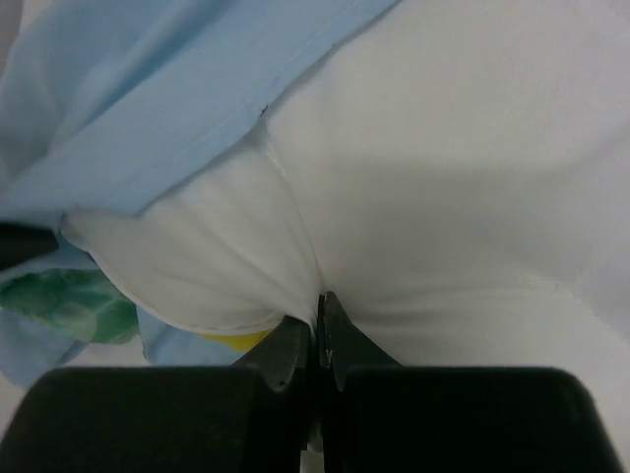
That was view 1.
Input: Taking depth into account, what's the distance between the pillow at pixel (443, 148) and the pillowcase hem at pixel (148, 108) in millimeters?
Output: 120 millimeters
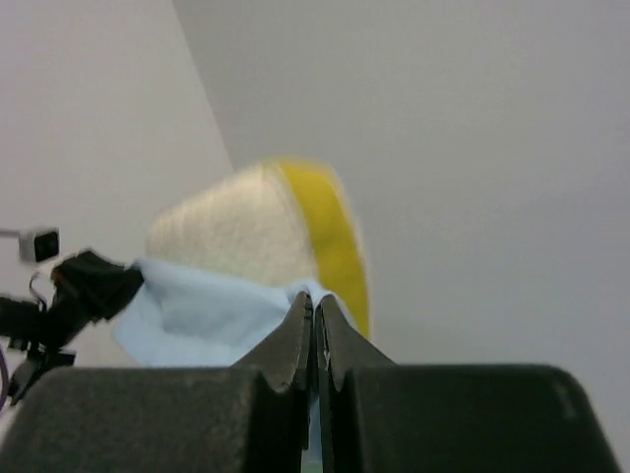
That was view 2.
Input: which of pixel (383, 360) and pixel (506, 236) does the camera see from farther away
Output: pixel (506, 236)
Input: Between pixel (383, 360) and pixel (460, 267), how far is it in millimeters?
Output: 589 millimeters
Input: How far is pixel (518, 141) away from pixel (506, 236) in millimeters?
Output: 137 millimeters
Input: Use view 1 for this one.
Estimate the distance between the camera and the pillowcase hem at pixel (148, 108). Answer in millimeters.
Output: 160 millimeters
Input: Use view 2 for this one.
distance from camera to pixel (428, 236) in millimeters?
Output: 654 millimeters
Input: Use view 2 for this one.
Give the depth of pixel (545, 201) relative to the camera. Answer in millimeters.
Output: 496 millimeters
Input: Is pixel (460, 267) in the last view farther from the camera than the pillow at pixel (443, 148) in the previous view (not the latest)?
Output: yes
